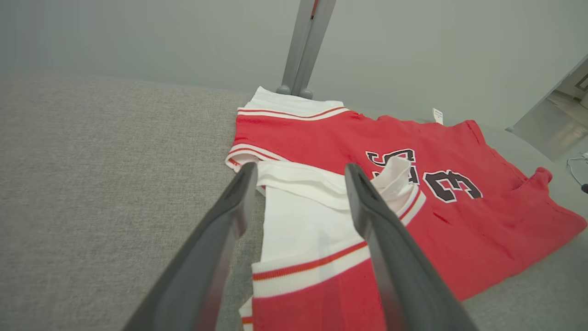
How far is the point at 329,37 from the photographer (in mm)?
551

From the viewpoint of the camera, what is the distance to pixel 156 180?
0.557 ft

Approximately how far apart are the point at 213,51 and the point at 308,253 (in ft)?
1.747

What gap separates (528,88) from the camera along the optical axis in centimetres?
78.9

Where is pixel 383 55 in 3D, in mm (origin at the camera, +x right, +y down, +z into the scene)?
(246, -279, 609)

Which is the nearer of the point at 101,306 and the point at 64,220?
the point at 101,306

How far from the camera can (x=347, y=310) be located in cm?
12.7

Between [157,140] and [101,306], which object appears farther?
[157,140]

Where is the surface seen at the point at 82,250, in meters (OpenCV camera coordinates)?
(-0.124, 0.055, 0.126)

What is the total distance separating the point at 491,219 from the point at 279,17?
0.524 m

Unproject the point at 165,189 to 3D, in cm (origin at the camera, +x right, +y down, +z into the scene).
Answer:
(-9.6, 2.4, 16.6)

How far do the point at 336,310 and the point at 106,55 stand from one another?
2.146ft

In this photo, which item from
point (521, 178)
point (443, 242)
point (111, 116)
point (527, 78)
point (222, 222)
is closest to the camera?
point (222, 222)

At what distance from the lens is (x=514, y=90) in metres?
0.784

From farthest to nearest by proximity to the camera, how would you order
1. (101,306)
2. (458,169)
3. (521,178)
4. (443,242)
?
(521,178) → (458,169) → (443,242) → (101,306)

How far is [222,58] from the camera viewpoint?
1.768 ft

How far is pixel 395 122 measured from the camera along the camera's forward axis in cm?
32.1

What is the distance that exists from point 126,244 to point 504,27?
945 millimetres

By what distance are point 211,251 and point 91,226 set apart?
0.126 m

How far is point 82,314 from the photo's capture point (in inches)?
4.22

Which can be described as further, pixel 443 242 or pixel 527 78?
pixel 527 78

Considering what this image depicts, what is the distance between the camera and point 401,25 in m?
0.559

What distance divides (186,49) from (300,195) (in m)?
0.507
